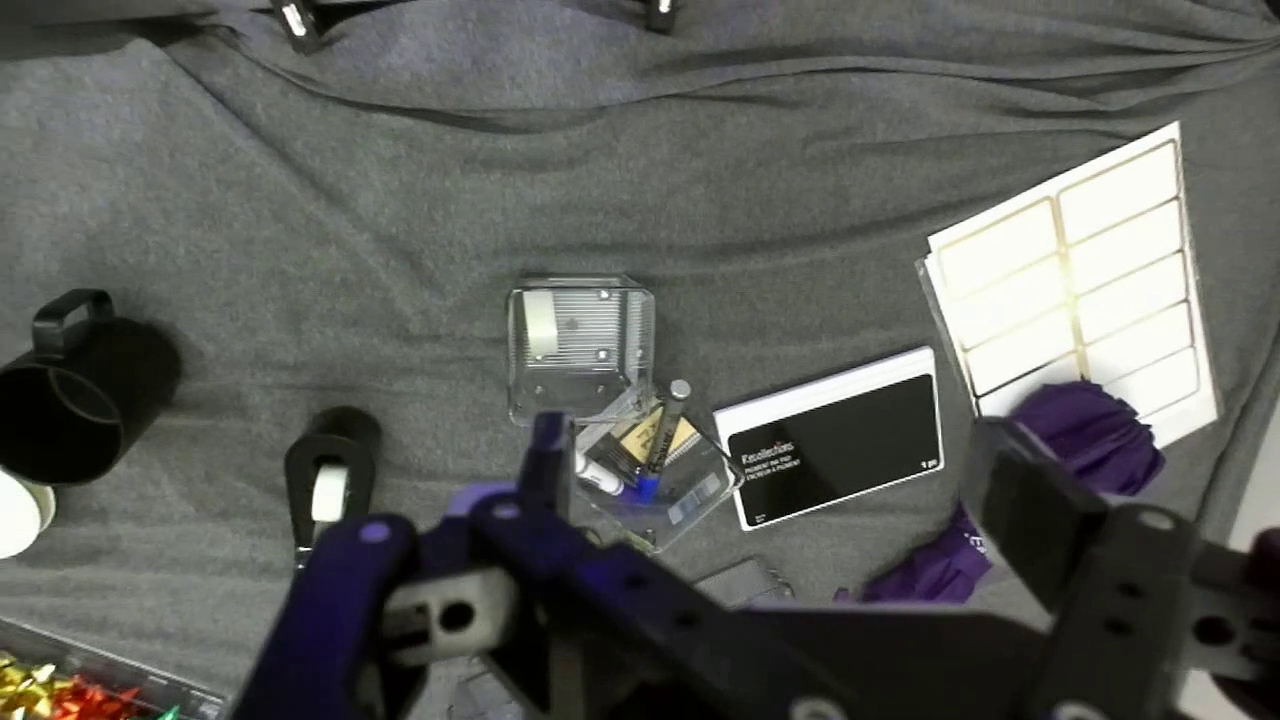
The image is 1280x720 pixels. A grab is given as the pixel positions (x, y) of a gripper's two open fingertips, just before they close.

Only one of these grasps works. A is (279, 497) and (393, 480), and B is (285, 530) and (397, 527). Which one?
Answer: A

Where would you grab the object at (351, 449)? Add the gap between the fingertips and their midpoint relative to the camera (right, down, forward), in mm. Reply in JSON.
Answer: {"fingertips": [[280, 482], [390, 480]], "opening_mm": 79, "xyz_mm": [-235, 91, 564]}

